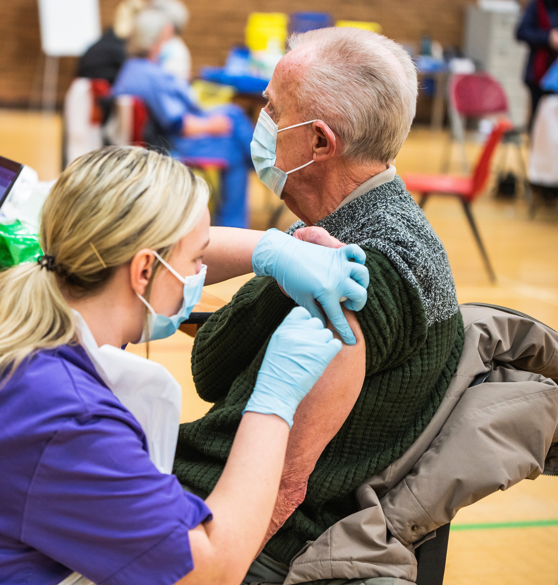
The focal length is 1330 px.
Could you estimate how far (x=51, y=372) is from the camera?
1607 mm

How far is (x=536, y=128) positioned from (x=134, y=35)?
11.0ft

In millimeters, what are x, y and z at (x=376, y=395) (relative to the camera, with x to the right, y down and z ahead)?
(155, 164, 2113)

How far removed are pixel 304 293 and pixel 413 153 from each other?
1518 centimetres

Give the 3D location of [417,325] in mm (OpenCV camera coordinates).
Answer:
(212, 50, 2039)

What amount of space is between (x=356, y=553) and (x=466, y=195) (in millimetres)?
6228

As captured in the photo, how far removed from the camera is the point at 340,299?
1.99 meters

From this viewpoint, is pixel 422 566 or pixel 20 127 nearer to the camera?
pixel 422 566

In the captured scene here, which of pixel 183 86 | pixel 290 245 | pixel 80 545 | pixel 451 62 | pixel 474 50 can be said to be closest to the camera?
pixel 80 545

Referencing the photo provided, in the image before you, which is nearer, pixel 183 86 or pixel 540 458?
pixel 540 458

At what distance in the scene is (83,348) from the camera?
1741mm

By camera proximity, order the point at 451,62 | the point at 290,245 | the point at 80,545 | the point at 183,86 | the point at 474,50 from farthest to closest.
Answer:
the point at 474,50 → the point at 451,62 → the point at 183,86 → the point at 290,245 → the point at 80,545

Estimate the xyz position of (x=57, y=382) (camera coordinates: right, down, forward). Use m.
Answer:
(-0.27, 0.11, 1.59)

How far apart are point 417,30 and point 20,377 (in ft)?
64.9

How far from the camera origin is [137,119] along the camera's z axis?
8102mm

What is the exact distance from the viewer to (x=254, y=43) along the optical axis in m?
12.9

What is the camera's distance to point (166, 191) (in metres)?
1.75

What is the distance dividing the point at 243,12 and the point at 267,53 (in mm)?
9346

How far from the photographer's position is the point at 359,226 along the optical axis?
2.23 meters

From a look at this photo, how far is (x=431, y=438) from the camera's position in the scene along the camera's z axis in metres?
2.23

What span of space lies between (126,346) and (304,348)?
2.18ft

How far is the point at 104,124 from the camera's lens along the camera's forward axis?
8.27m

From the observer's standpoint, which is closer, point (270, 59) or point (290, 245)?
point (290, 245)
